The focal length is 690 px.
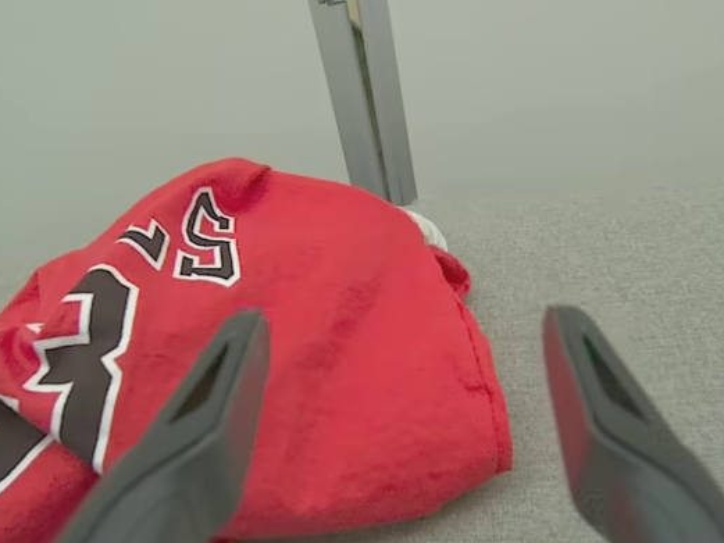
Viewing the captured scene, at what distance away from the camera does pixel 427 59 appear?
0.71 metres

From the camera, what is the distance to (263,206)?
300 millimetres

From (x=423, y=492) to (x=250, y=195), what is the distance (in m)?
0.15

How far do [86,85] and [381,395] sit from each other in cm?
69.2

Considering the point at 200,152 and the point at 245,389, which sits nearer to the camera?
the point at 245,389

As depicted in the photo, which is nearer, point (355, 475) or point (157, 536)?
point (157, 536)

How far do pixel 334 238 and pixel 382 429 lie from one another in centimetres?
8.7

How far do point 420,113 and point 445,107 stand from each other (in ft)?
0.09

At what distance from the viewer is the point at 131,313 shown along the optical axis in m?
0.21

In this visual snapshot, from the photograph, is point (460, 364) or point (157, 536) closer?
point (157, 536)

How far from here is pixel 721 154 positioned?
0.71m

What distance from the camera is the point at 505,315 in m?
0.32

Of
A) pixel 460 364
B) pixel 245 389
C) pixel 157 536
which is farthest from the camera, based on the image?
pixel 460 364

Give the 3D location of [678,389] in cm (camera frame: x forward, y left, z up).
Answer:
(26.2, -12.4, -4.6)

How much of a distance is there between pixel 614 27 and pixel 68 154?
25.05 inches

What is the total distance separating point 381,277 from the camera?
0.901 feet

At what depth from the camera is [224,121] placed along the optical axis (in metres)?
0.78

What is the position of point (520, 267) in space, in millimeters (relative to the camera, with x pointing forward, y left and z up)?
(364, -85, 2)

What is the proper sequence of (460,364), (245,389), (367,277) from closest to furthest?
(245,389)
(460,364)
(367,277)

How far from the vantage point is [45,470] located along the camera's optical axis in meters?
0.20

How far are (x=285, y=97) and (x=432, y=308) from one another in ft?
1.79

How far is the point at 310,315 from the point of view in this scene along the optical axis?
0.803 ft

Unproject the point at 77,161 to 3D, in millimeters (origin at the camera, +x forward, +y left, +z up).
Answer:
(841, 345, 134)
